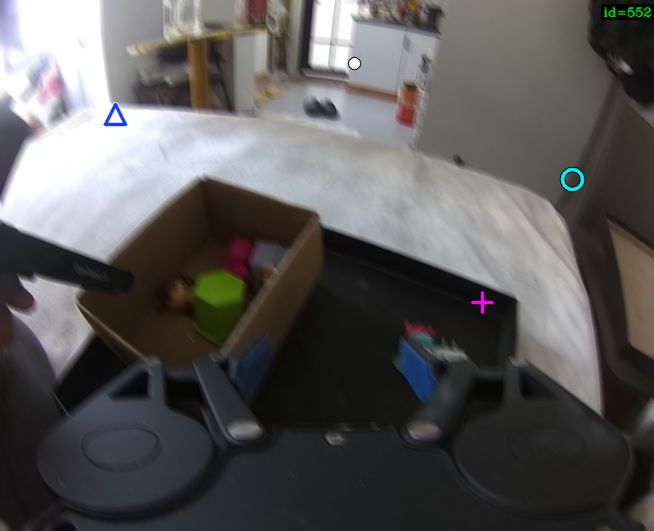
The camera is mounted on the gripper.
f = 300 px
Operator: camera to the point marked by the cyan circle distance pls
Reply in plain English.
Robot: As far as I can tell, the point marked by the cyan circle is 1204 mm from the camera.
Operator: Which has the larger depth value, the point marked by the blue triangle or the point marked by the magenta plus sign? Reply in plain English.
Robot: Of the point marked by the blue triangle and the point marked by the magenta plus sign, the one sitting further away is the point marked by the blue triangle.
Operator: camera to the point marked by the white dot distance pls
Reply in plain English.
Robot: The distance from the camera to the point marked by the white dot is 2199 mm.
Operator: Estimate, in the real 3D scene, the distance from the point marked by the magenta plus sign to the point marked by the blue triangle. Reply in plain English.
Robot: The point marked by the magenta plus sign and the point marked by the blue triangle sit about 1201 mm from each other.
